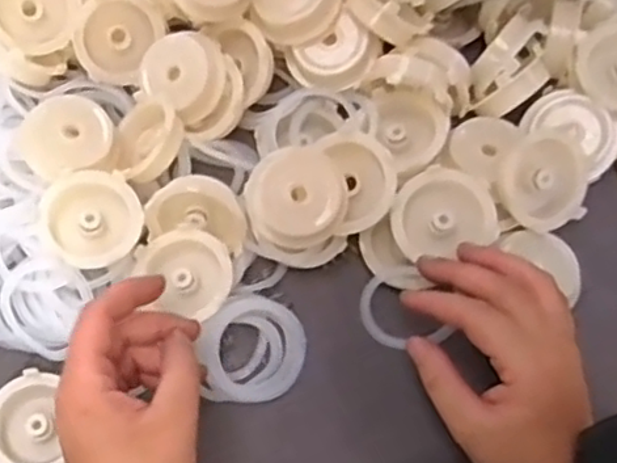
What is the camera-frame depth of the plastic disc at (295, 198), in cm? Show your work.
Edges: (295, 145), (295, 251)
Actual span across the view ≈ 5.7 cm
Span in pixels = 251 - 145 = 106 px
Focal length ≈ 760 px
Depth = focal length * actual span / span in pixels = 760 * 5.7 / 106 = 40.9 cm
